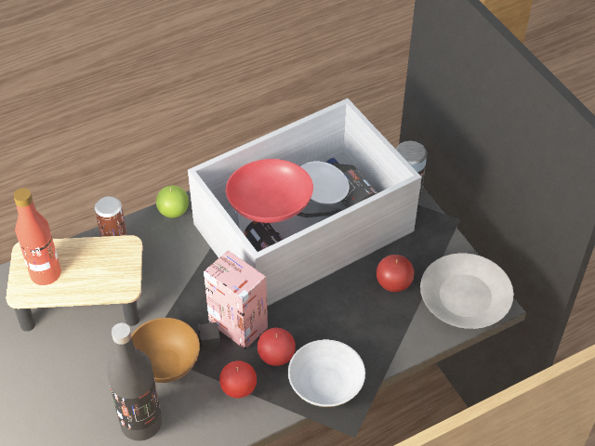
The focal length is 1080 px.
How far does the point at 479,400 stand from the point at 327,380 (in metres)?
0.849

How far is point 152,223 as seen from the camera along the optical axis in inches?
89.03

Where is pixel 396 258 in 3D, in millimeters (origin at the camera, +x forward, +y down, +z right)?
(2121, 70, 195)

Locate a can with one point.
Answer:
(110, 216)

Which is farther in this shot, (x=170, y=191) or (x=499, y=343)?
(x=499, y=343)

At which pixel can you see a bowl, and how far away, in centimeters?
(167, 347), 206.2 centimeters

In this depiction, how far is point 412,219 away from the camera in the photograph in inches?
87.19

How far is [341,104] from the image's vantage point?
2246mm

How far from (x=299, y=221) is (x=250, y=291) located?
13.86 inches

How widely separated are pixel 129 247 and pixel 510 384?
995 millimetres

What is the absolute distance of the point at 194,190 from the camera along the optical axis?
214.6cm

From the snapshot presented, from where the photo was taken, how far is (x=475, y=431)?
5.850 feet

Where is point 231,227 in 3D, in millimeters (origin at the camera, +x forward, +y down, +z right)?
(2037, 8, -124)

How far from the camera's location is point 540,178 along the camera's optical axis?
2.081 m

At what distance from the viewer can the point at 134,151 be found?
3.402 meters

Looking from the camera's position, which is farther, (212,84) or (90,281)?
(212,84)

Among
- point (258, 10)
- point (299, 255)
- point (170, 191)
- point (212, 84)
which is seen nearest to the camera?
point (299, 255)

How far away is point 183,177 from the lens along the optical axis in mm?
3334

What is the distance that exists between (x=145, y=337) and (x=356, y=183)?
54.2cm
